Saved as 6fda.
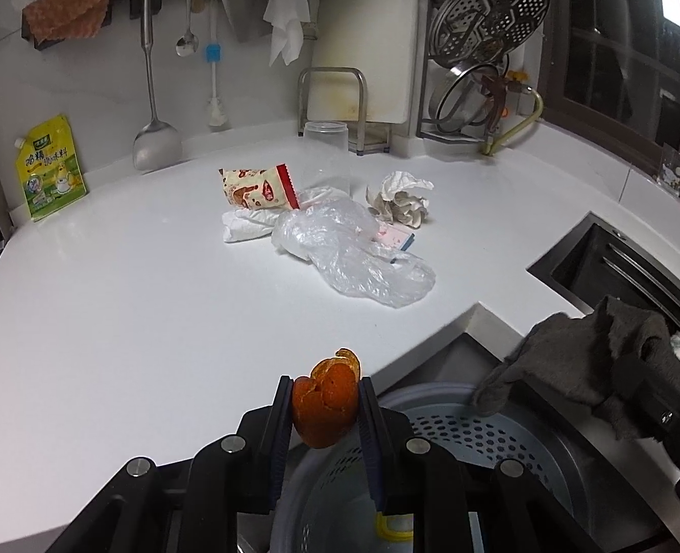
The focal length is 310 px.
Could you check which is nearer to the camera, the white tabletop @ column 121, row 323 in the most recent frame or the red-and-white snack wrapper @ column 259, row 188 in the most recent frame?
white tabletop
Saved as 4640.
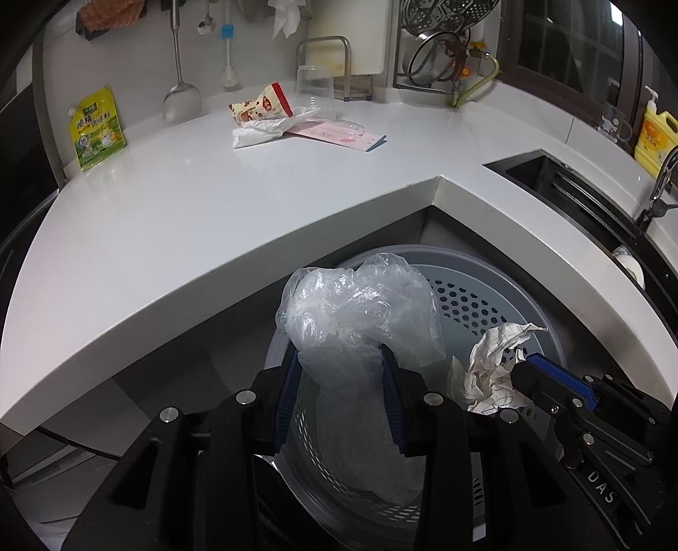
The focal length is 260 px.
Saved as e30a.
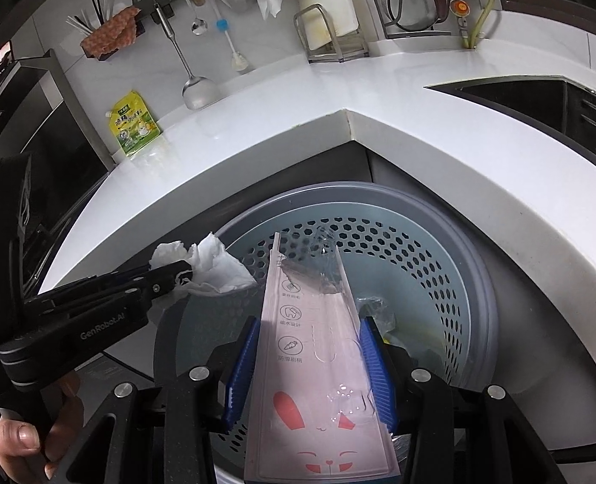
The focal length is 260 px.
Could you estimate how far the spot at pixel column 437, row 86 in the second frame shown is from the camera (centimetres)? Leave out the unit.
52.5
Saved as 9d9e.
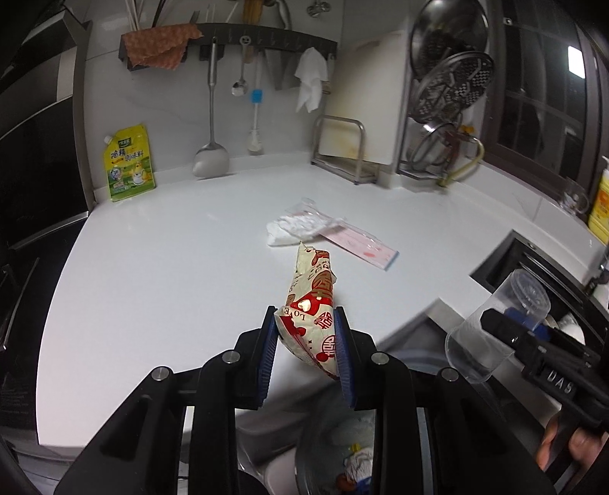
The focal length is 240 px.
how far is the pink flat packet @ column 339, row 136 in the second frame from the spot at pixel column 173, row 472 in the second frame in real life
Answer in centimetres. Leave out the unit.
32.7
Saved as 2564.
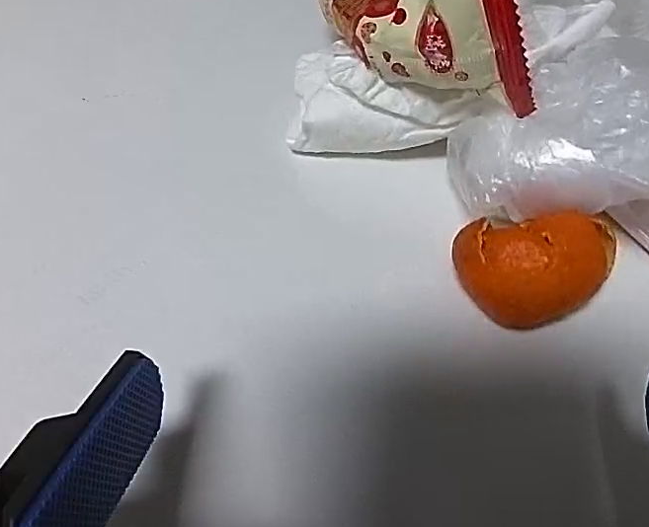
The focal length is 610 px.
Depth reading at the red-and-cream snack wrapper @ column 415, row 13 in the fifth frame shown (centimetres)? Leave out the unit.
15.4
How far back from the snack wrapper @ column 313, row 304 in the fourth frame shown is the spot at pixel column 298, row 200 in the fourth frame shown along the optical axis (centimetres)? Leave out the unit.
34.4
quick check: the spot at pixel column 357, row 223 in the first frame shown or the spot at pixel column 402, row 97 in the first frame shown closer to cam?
spot at pixel column 357, row 223 in the first frame shown
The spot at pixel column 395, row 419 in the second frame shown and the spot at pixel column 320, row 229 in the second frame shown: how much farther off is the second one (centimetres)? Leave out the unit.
9.8
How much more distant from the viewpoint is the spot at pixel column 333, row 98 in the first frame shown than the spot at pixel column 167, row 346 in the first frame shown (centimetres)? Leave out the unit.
37.3
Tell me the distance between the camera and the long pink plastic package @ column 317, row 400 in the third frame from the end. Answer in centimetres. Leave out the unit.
8.7
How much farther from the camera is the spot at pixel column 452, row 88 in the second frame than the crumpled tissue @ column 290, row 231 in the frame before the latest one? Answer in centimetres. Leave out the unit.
23.3
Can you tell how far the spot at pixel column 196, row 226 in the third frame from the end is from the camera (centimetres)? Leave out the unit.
25.8
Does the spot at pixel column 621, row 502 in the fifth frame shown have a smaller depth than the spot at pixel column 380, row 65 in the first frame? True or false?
True.
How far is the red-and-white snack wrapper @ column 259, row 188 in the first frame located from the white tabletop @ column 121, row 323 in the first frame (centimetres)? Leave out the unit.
16.4
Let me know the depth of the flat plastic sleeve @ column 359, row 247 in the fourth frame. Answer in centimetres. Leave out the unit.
32.9
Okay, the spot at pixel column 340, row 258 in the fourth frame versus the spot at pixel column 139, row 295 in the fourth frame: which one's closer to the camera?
spot at pixel column 139, row 295 in the fourth frame
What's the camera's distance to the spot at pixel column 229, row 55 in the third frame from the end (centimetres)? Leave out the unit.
59.3
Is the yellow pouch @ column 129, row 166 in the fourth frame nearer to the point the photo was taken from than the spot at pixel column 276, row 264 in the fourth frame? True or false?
False.
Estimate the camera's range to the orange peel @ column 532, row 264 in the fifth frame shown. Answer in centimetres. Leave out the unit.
14.2
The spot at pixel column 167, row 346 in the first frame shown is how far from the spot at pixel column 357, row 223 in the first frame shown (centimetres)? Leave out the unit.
17.4
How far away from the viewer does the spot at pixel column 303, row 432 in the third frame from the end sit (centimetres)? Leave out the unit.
7.4
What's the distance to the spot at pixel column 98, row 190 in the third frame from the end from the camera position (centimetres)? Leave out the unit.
49.5
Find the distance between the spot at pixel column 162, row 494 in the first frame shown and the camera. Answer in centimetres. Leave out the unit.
5.5
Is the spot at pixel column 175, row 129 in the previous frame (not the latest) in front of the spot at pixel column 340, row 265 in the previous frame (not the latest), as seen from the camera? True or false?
False.
